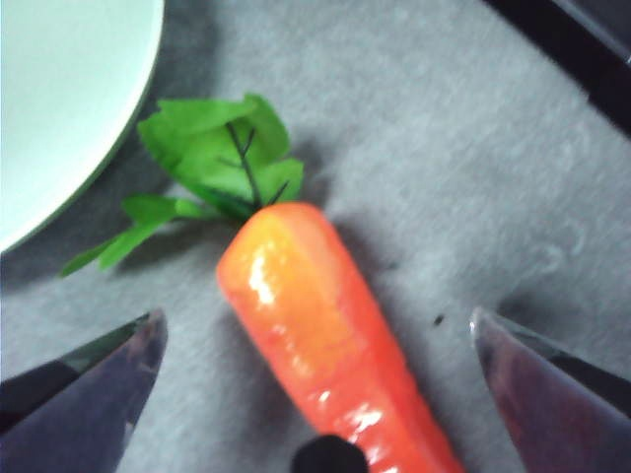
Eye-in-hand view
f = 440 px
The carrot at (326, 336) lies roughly 1.1 cm from the fingertips.
